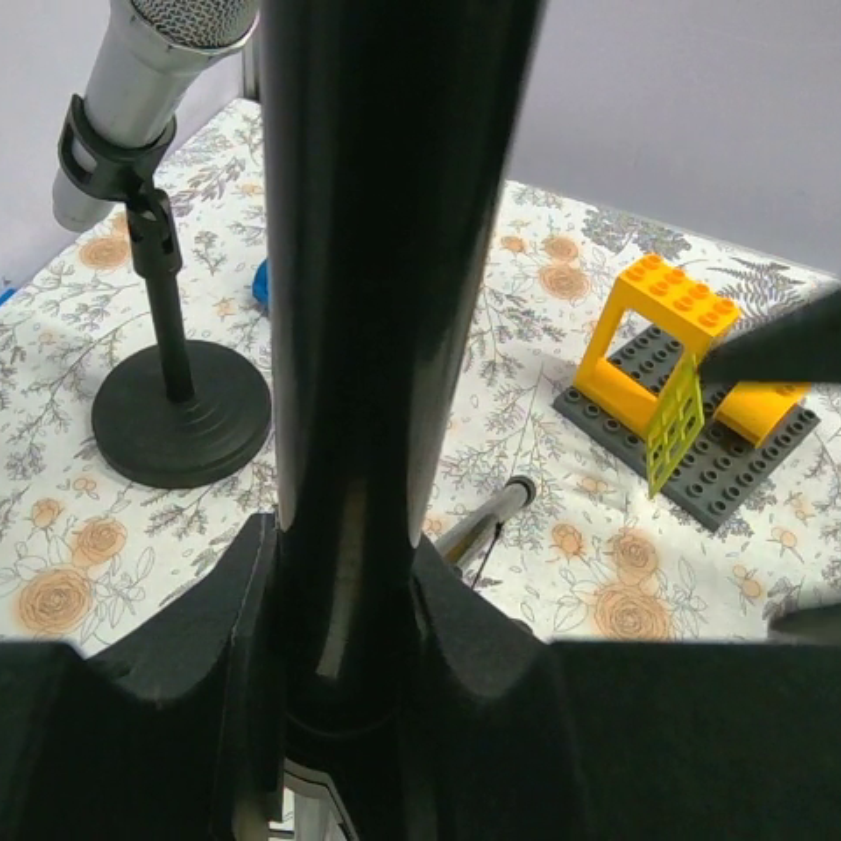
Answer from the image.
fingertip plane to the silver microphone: 0.170 m
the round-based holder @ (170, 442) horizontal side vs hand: left
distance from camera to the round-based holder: 0.453 m
